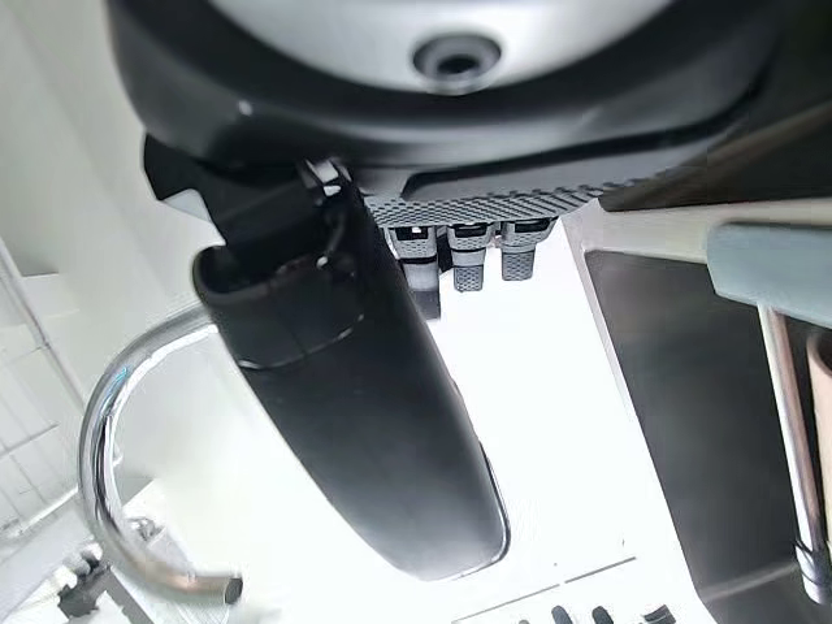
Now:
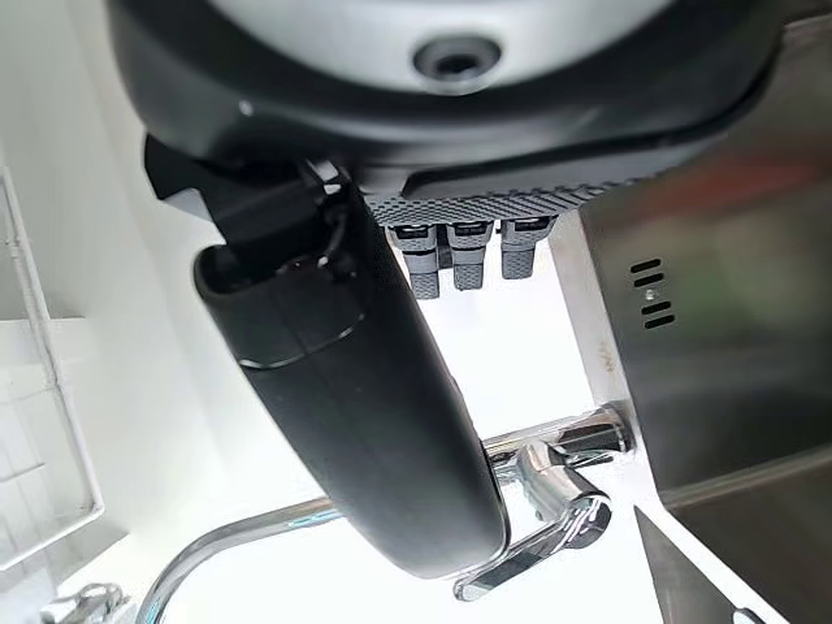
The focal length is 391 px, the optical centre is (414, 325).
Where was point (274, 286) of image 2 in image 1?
on the gripper
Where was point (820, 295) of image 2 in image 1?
out of view
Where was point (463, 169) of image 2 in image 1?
on the gripper
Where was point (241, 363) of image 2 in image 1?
on the gripper
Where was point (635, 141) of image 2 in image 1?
on the gripper
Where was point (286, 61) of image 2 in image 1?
on the gripper
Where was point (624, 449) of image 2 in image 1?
hidden
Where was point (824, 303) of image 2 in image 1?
out of view
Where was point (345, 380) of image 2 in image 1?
on the gripper
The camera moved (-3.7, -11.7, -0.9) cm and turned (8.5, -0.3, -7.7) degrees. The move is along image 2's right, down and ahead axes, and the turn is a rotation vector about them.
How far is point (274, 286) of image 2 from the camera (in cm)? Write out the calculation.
Same point in image 1: it moves with the camera, so can't triangulate
Depth ≈ 5.5 cm
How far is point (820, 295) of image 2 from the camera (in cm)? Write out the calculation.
Same point in image 1: out of view, so can't triangulate
Depth ≈ 22.7 cm
